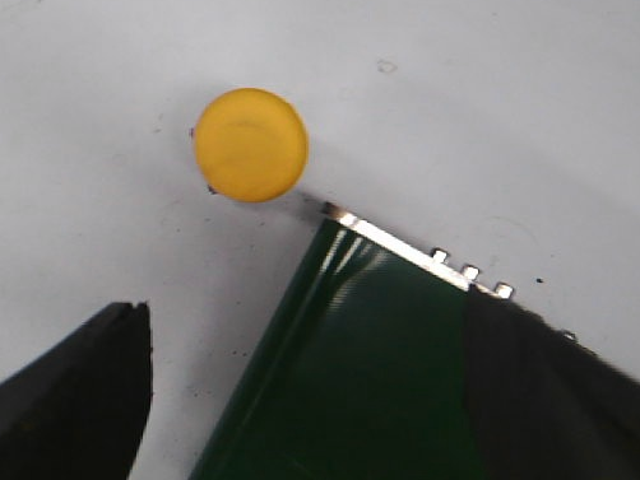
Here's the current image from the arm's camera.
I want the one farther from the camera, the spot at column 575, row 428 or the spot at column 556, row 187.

The spot at column 556, row 187.

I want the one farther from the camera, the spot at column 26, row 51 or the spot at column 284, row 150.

The spot at column 26, row 51.

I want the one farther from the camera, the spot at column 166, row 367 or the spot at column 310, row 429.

The spot at column 166, row 367.

